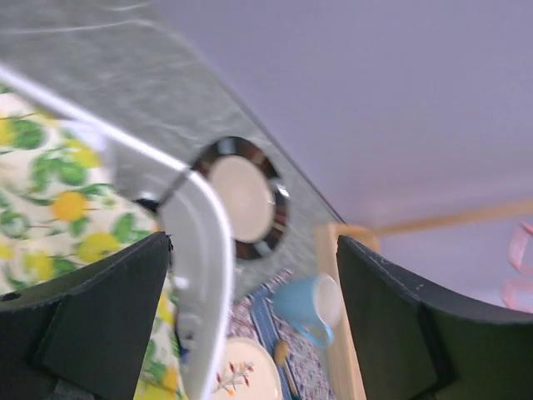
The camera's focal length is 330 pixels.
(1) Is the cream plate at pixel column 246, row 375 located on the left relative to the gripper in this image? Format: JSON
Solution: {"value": true}
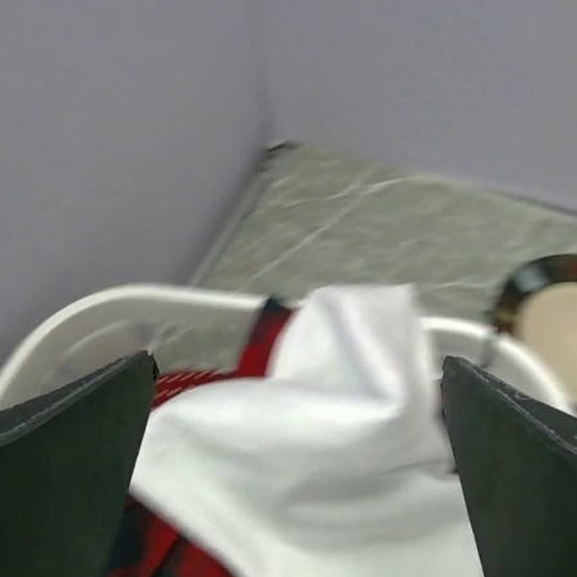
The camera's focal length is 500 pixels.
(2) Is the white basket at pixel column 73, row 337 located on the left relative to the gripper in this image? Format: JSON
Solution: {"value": true}
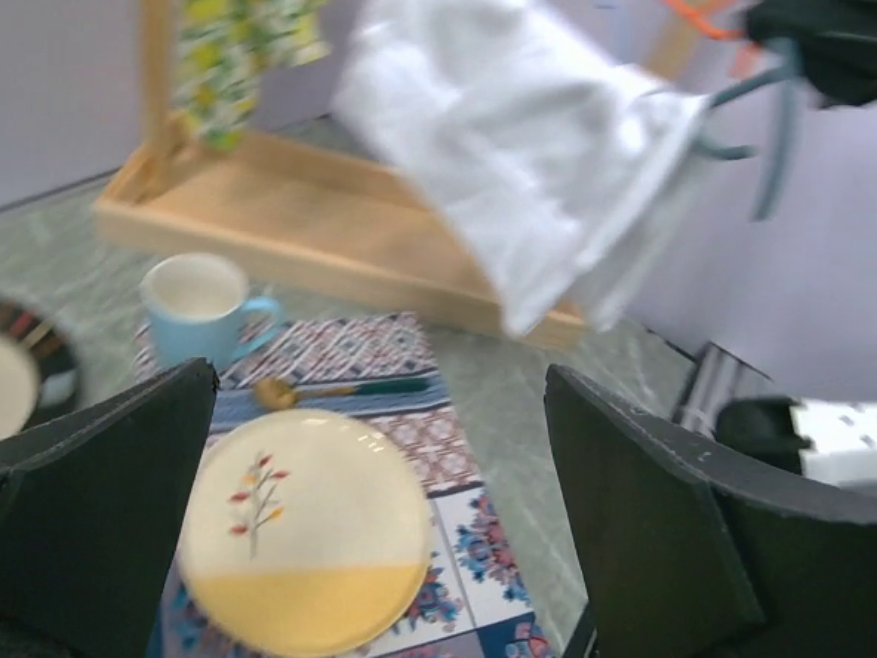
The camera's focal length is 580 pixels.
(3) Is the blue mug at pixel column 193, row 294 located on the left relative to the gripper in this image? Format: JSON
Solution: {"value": true}
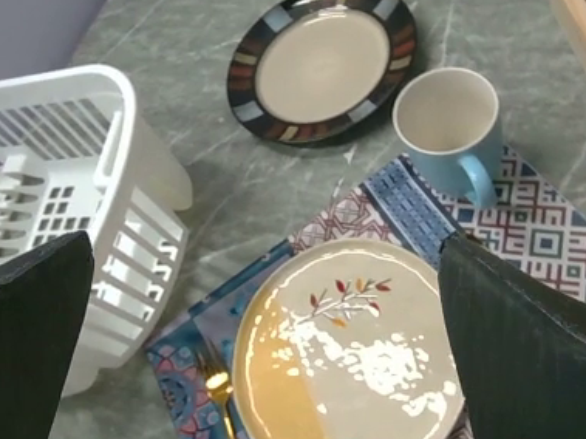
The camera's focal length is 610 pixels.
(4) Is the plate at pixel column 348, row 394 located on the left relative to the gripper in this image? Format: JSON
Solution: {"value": false}
